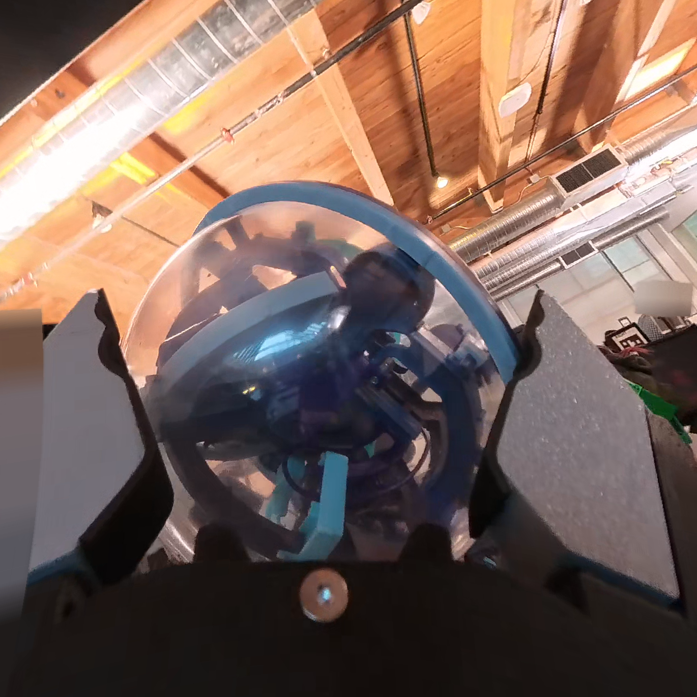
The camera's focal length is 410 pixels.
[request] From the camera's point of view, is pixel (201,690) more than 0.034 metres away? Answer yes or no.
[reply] Yes.
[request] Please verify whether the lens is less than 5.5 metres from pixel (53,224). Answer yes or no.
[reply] Yes.
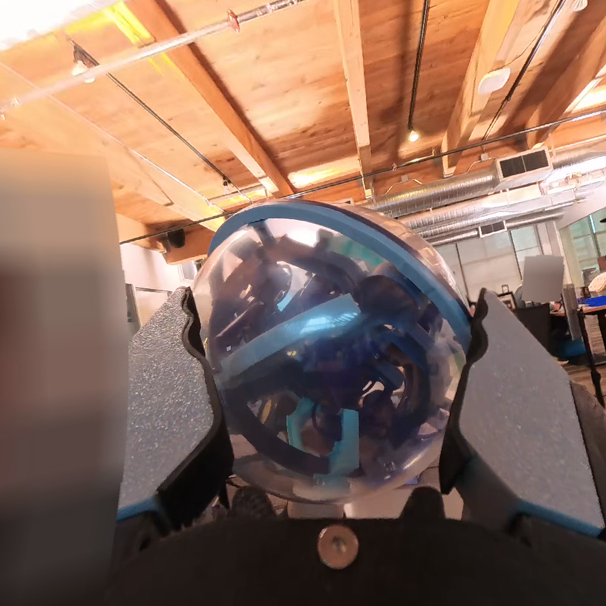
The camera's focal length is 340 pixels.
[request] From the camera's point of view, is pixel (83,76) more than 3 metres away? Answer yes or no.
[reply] No.
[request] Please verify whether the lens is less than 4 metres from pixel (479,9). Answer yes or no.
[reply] Yes.
